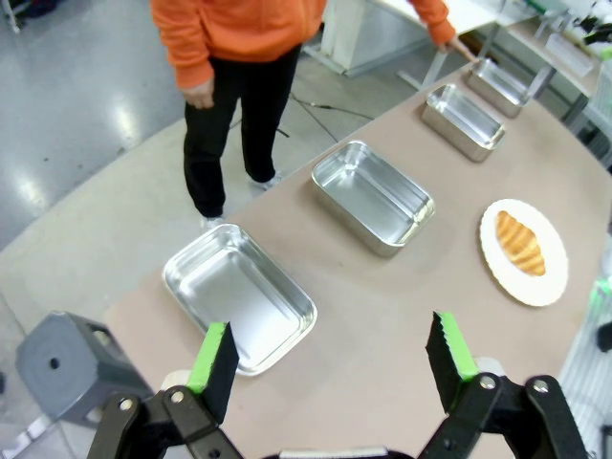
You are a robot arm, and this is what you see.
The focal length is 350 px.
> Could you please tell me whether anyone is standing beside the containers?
Yes, someone is.
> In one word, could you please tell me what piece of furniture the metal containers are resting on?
Table
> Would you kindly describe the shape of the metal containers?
The metal containers are rectangular with rounded corners.
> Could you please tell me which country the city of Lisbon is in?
Lisbon is in Portugal.
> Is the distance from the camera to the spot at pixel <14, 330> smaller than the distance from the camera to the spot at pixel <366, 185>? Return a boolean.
false
